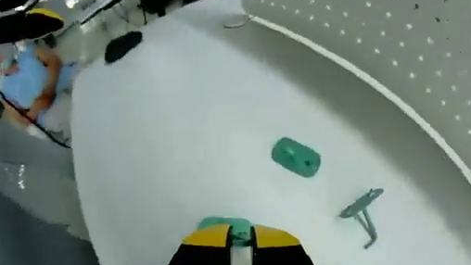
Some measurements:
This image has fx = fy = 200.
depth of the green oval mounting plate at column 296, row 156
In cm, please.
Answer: Roughly 16.6 centimetres from the viewpoint.
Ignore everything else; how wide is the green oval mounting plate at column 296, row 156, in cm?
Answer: About 2.5 centimetres, judging by the image.
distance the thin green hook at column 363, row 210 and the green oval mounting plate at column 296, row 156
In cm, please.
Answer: My estimate is 7.7 centimetres.
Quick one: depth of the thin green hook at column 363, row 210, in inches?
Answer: Estimated at 5.1 inches.
